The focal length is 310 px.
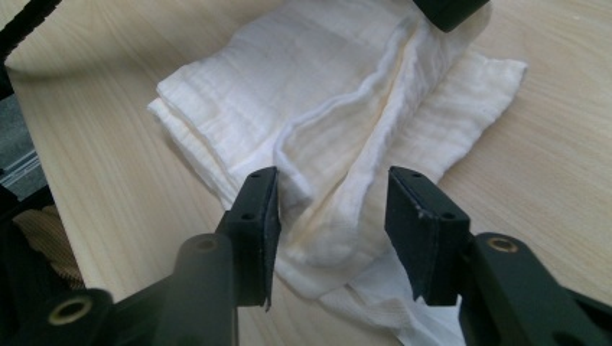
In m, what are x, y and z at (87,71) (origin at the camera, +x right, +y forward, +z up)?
(-0.159, 0.227, 0.074)

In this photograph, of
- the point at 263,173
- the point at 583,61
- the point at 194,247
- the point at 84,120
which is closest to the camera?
the point at 194,247

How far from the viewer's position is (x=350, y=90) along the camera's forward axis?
15.7 cm

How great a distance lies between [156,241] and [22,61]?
226mm

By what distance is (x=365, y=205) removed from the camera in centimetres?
11.3

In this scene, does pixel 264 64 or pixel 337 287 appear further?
pixel 264 64

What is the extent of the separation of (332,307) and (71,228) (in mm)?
137

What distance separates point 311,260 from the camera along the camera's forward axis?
0.113 m

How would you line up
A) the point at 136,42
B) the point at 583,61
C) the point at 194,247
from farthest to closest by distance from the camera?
the point at 136,42 > the point at 583,61 > the point at 194,247

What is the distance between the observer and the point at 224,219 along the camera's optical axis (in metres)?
0.077

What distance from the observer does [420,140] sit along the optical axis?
0.144 metres

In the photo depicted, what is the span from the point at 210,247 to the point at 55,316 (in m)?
0.027

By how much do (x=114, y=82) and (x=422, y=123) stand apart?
20.1cm

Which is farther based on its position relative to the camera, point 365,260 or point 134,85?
point 134,85

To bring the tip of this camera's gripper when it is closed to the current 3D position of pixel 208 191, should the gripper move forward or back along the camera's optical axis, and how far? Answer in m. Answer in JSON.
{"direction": "forward", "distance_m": 0.043}

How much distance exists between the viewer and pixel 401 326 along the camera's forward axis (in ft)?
0.363

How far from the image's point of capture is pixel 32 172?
111.4cm

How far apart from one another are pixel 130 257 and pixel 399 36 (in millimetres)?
164

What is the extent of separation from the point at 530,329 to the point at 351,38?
6.34 inches

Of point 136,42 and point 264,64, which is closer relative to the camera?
point 264,64

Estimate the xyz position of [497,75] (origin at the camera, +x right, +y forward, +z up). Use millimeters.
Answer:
(93, 152, 47)

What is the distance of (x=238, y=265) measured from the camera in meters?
0.072

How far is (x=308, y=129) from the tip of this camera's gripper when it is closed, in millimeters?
30

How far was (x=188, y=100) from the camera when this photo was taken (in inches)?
6.17

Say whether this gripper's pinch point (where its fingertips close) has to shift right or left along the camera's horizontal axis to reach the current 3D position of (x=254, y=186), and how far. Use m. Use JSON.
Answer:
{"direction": "left", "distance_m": 0.023}

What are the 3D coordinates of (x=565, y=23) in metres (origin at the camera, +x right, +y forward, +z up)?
(0.141, 0.170, 0.081)

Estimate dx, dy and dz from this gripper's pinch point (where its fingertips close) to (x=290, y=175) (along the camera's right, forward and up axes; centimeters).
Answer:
(-1.4, 0.3, 0.6)
